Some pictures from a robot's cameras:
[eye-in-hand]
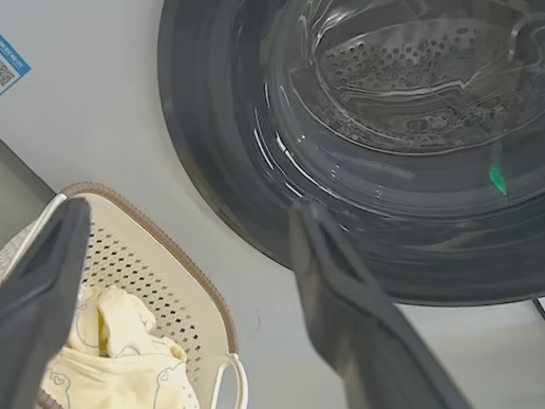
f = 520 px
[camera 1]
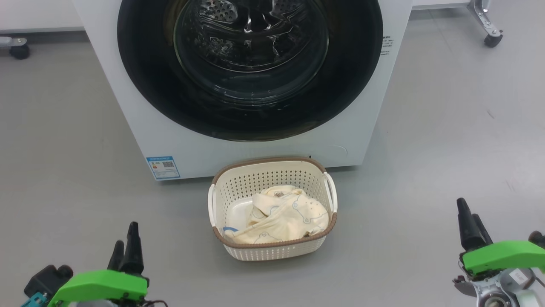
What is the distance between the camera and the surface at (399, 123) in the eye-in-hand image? 54 cm
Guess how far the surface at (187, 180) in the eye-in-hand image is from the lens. 57 cm
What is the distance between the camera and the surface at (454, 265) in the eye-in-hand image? 56 cm
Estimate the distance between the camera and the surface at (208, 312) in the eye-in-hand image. 63 cm
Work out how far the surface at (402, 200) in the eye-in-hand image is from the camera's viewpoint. 57 cm
